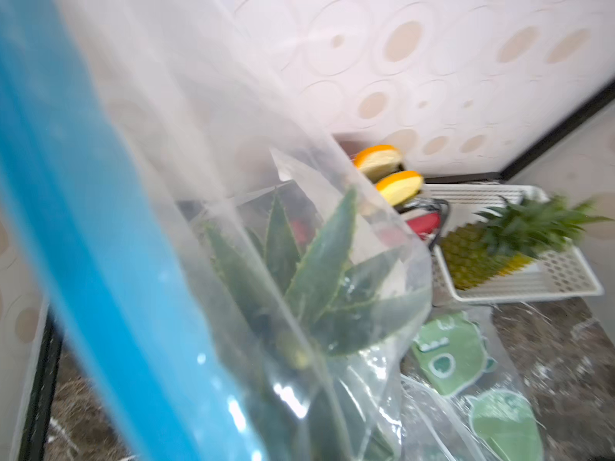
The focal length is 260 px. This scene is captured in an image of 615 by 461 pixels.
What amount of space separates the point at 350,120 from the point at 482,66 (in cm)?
24.9

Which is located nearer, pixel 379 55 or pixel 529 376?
pixel 379 55

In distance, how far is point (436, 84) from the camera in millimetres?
523

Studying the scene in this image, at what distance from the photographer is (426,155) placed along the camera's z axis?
0.712 meters

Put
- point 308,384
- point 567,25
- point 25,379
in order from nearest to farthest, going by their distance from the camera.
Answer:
1. point 308,384
2. point 25,379
3. point 567,25

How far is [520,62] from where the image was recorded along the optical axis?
1.746ft

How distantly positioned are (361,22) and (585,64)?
51.5 cm

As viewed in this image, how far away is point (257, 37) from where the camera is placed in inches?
14.08

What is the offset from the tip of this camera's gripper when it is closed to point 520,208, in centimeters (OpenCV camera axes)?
(34.6, -8.3, 35.6)

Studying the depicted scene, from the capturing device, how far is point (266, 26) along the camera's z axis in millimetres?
351

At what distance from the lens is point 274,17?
1.130 ft

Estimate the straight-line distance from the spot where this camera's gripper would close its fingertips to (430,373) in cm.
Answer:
48.4

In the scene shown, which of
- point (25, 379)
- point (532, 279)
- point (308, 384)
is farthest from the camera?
point (532, 279)

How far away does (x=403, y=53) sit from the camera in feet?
1.472

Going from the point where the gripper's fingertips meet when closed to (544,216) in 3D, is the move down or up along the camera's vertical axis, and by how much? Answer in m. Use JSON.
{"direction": "up", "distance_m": 0.071}

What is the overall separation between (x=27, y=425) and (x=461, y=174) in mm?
1126

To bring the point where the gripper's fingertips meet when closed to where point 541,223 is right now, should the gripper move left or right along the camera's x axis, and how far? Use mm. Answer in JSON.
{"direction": "right", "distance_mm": 370}

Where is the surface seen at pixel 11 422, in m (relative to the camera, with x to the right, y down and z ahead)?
(-0.484, 0.295, 0.370)

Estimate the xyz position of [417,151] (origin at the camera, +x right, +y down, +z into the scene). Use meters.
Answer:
(0.271, -0.188, 0.685)

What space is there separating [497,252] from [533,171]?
0.490 meters

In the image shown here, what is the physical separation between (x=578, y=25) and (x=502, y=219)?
0.345 m

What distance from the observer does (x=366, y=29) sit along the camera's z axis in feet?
1.297

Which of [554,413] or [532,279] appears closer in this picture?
[554,413]

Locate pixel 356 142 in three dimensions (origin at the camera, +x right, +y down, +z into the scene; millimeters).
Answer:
(106, -188, 603)

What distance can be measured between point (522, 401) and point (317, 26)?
66.0 cm

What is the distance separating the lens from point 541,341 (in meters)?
0.608

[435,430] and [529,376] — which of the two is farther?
[529,376]
